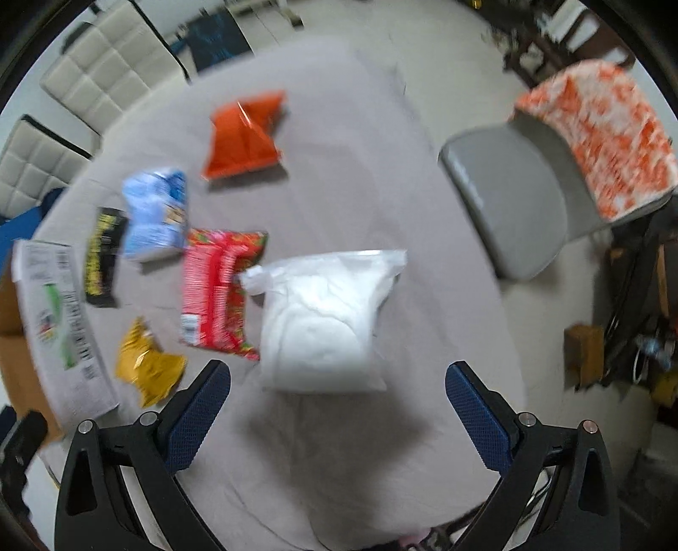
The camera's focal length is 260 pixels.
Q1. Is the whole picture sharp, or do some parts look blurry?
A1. The picture is somewhat soft, with noticeable blur toward the top.

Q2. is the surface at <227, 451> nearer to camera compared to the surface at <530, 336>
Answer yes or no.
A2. yes

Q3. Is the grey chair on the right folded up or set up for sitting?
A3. Set up for sitting

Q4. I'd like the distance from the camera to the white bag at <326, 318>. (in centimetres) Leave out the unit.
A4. 19.3

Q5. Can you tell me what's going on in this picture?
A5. A gripper with two blue-padded fingers is held over a cloth-covered table with several packets, a white bag and a box on it, with chairs nearby.

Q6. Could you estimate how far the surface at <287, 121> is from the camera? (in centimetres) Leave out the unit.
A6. 23.7

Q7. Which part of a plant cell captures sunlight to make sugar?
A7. The chloroplast

